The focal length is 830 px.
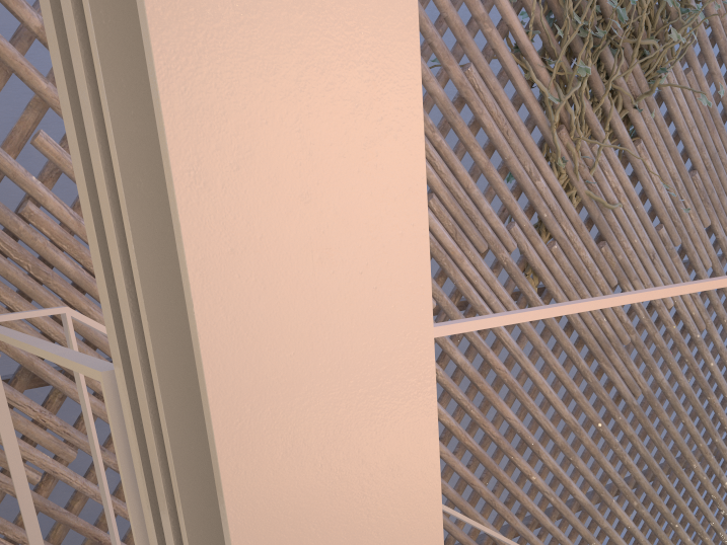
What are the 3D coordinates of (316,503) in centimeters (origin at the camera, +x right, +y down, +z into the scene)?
(-3, 13, 48)

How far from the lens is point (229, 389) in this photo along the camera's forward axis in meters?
0.45

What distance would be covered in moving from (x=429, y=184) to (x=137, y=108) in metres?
1.91

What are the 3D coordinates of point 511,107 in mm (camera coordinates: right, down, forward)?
(400, -410, 2549)

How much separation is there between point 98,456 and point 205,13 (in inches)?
35.0

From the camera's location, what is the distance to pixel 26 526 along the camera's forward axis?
3.56 feet

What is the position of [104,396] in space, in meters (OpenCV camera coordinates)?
(-0.18, 0.08, 0.59)

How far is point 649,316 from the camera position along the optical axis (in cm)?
301

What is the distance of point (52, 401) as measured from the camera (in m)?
1.80

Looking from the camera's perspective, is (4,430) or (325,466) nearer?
(325,466)

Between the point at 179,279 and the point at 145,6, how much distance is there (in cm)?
14

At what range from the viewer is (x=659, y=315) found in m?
3.08

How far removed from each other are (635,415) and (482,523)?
0.83 meters

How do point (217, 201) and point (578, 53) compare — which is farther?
point (578, 53)

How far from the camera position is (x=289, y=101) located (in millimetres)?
475

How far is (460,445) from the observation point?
2.55 meters

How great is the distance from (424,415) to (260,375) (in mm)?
114

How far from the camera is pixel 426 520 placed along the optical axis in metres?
0.52

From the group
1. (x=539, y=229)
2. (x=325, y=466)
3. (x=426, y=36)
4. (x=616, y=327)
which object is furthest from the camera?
(x=616, y=327)

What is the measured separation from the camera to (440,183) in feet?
7.86

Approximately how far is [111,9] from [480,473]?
163 inches

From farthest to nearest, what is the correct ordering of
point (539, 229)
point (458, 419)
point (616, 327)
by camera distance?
point (616, 327) > point (539, 229) > point (458, 419)

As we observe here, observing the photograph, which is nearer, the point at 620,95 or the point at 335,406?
the point at 335,406
